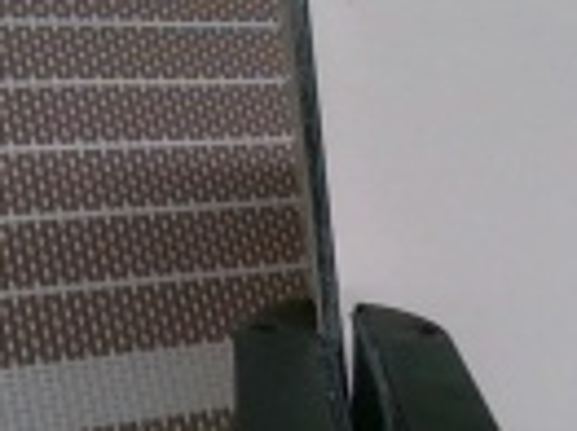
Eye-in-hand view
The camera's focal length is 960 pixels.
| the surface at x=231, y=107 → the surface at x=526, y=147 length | 6 centimeters |
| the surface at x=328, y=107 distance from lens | 12 centimeters |
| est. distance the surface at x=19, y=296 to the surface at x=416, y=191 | 7 centimeters |
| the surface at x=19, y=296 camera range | 15 centimeters |
